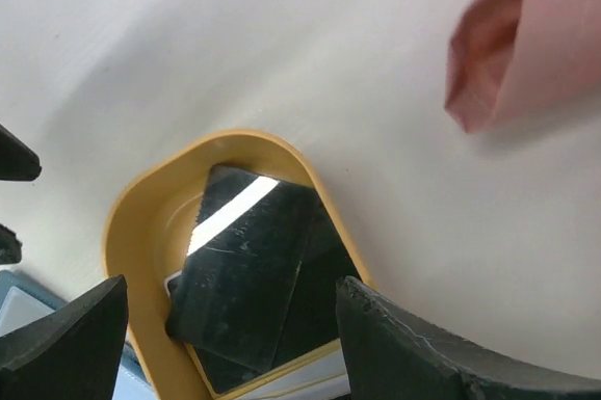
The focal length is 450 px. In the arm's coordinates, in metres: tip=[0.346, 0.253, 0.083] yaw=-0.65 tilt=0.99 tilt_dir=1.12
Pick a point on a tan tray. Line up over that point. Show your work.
Tan tray: at (153, 216)
Where the gripper would land: (265, 280)
Offset right in the image ≈ -0.055 m
Offset up in the image ≈ 0.031 m
Image right, in the arm's axes = (cos(yaw), sin(yaw)) = (cos(-0.65), sin(-0.65)) = (0.796, -0.605)
Image up, in the arm's axes = (-sin(yaw), cos(yaw)) = (0.605, 0.796)
Move = offset right × image right + offset up × image up = -0.055 × (0.796, -0.605) + 0.031 × (0.605, 0.796) = (-0.025, 0.058) m
Target = tip + move = (0.346, 0.253) + (-0.025, 0.058) = (0.321, 0.311) m
Distance to move = √((-0.025)² + 0.058²) = 0.063 m
Lined up before moving (within 0.02 m)? 0.063 ≥ 0.02, so no
